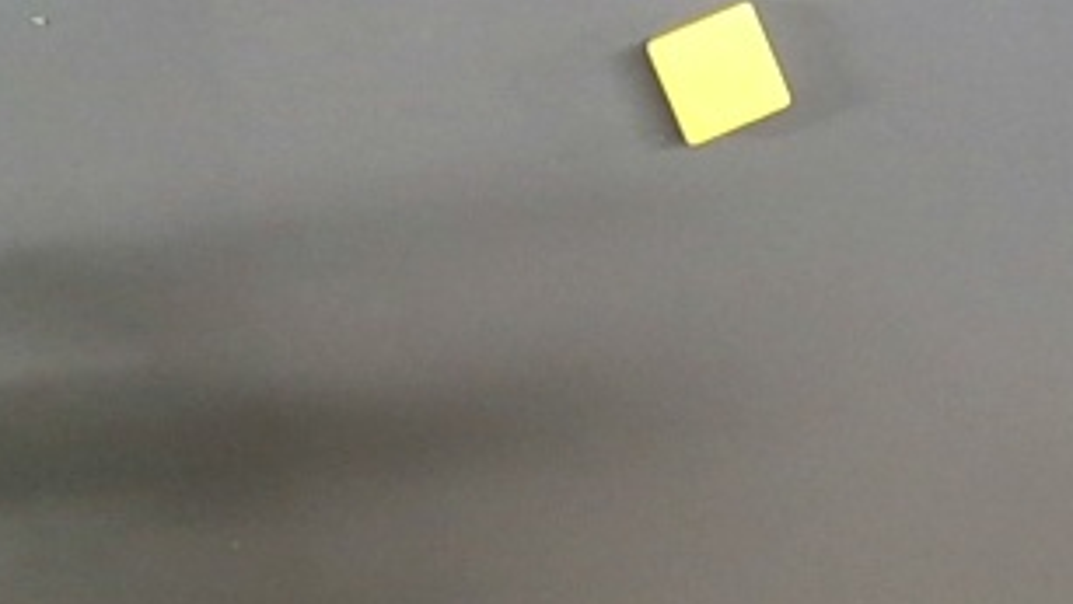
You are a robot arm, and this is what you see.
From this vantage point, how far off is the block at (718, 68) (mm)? 608 mm.
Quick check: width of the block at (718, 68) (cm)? 5.6 cm.
